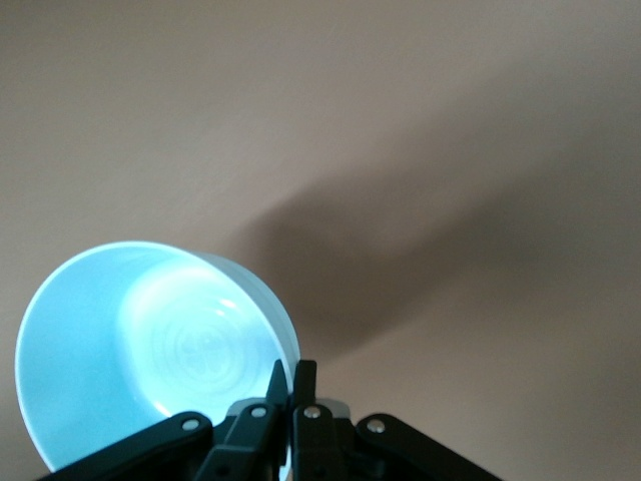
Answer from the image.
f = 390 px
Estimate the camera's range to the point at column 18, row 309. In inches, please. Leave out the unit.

12.4

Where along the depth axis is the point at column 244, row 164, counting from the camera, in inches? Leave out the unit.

11.0

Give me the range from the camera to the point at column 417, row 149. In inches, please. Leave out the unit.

10.6

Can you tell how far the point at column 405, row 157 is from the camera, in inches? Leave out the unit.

10.6

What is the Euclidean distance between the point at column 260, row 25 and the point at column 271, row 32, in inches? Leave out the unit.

0.3

